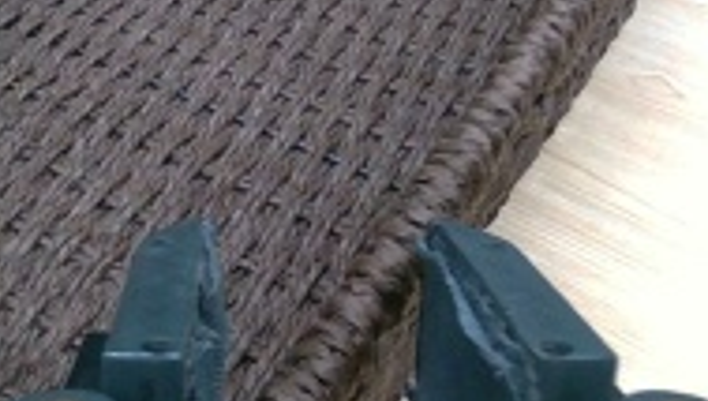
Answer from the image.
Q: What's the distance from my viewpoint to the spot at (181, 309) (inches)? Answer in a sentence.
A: The distance between the lens and the spot at (181, 309) is 3.2 in.
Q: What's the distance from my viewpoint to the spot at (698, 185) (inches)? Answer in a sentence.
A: The distance between the lens and the spot at (698, 185) is 11.7 in.
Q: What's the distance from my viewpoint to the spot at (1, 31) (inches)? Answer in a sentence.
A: The distance between the lens and the spot at (1, 31) is 11.8 in.
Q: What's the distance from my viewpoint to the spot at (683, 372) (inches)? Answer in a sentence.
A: The distance between the lens and the spot at (683, 372) is 9.7 in.
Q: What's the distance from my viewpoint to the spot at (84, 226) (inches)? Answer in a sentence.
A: The distance between the lens and the spot at (84, 226) is 9.6 in.
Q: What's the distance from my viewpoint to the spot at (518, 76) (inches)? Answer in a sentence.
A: The distance between the lens and the spot at (518, 76) is 7.0 in.
